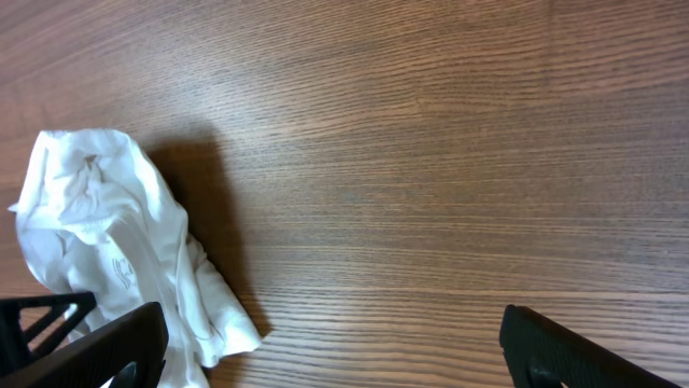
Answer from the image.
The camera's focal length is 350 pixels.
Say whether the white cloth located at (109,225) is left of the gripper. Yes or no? yes
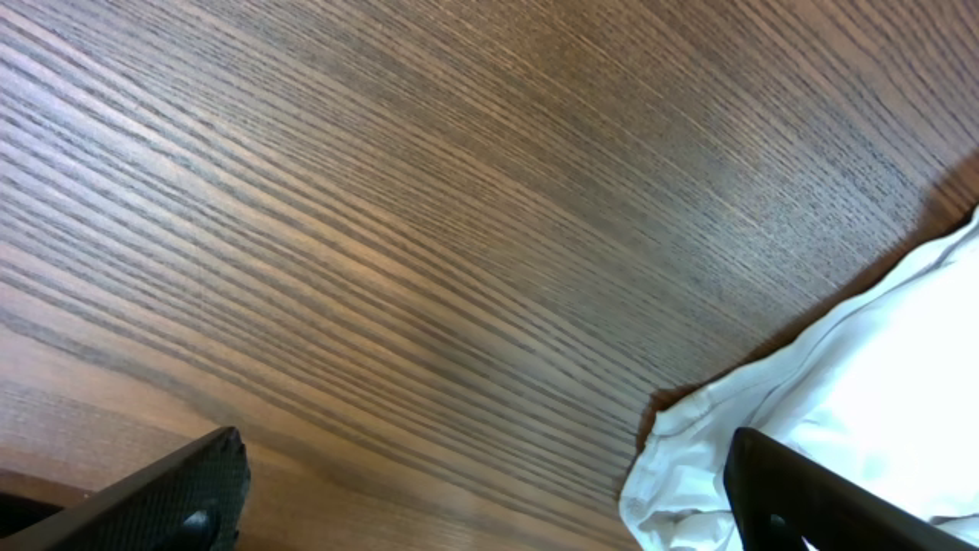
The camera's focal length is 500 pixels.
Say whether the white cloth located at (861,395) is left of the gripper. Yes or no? no
